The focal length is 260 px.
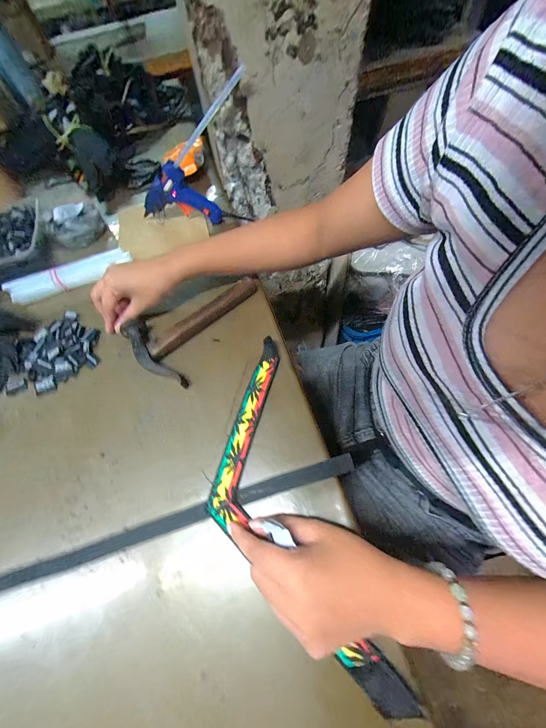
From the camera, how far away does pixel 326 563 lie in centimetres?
19.2

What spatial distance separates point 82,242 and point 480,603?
2.268ft

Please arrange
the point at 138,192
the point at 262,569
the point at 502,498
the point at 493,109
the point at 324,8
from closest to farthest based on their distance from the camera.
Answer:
the point at 493,109 → the point at 502,498 → the point at 262,569 → the point at 324,8 → the point at 138,192

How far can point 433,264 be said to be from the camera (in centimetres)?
19.4

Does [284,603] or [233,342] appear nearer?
[284,603]

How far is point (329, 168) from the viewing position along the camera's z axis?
0.448 meters

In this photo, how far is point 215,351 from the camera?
13.76 inches

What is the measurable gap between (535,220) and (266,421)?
256 millimetres

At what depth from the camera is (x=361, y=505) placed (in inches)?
14.28

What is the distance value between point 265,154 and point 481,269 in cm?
38.2

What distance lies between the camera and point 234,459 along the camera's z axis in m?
0.278

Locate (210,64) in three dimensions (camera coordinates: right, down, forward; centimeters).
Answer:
(-7.5, -36.3, 31.7)

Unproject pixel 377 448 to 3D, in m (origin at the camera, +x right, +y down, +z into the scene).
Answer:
(0.154, 0.124, 0.388)

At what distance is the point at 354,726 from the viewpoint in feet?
0.680

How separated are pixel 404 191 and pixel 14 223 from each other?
26.44 inches

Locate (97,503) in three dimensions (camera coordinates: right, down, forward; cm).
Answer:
(-18.4, 14.6, 27.5)

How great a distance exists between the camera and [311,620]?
17.8 centimetres

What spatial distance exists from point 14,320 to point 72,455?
258 mm

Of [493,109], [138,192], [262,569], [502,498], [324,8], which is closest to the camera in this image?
[493,109]

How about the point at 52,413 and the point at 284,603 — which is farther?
the point at 52,413

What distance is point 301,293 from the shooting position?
70.5 centimetres

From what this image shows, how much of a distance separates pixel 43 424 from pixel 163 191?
38.8cm

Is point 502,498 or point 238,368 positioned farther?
point 238,368
